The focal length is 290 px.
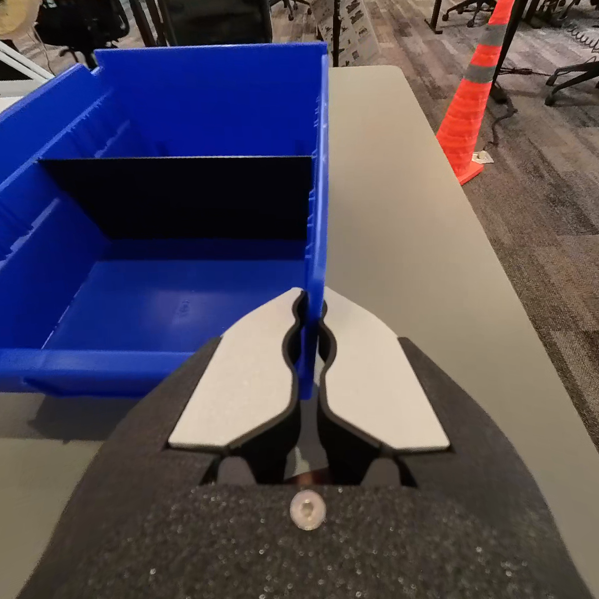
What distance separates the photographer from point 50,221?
219 mm

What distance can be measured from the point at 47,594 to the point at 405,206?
1.015 feet

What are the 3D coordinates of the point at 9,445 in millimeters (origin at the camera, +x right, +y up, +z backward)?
(-168, -86, -171)

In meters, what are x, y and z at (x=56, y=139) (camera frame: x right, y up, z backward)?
(-0.182, 0.119, -0.230)

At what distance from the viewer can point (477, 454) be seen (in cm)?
5.9

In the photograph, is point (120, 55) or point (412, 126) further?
point (412, 126)

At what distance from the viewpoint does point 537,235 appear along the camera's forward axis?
125.9 centimetres

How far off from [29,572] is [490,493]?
8.05 inches

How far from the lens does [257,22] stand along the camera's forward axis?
145.3 centimetres

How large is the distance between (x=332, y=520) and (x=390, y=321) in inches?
6.70

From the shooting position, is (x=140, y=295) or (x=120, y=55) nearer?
(x=140, y=295)

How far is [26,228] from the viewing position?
0.205 metres

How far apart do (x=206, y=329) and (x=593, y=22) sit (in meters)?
5.113

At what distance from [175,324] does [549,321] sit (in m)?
1.279

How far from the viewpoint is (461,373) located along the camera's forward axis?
0.578 ft

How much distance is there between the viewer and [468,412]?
2.67 inches

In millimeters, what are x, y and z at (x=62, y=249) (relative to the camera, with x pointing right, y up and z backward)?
(-178, 36, -227)

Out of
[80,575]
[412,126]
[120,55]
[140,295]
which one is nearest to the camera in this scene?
[80,575]

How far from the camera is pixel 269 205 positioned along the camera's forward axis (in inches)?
9.09

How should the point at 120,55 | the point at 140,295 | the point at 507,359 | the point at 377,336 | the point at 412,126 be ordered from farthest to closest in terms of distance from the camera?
the point at 412,126 → the point at 120,55 → the point at 140,295 → the point at 507,359 → the point at 377,336

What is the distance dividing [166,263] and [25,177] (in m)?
0.099

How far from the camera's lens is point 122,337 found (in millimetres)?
209

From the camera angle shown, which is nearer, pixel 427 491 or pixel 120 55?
pixel 427 491
